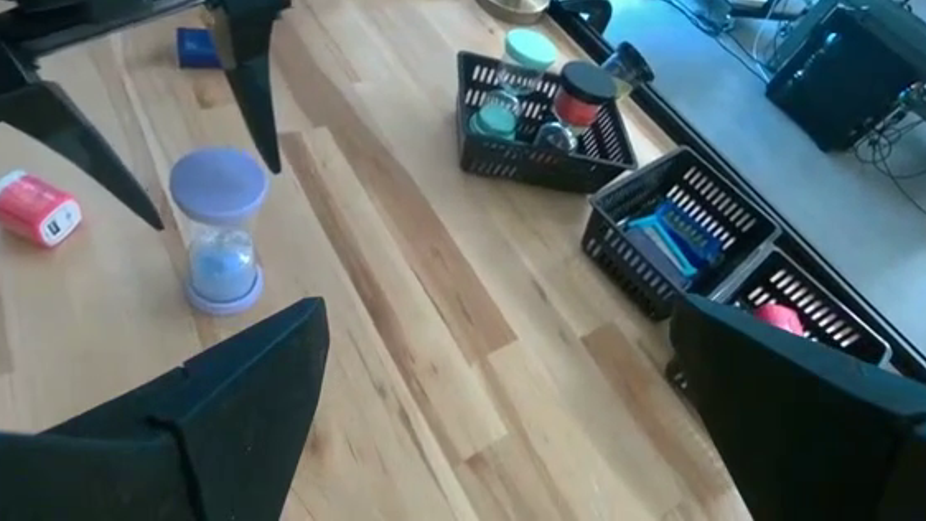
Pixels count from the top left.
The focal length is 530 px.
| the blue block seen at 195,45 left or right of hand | left |
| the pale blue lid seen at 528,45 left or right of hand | right |
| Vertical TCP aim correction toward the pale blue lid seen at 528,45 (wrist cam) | up |
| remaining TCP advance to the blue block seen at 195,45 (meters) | 0.362 |
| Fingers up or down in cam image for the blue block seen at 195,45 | up |
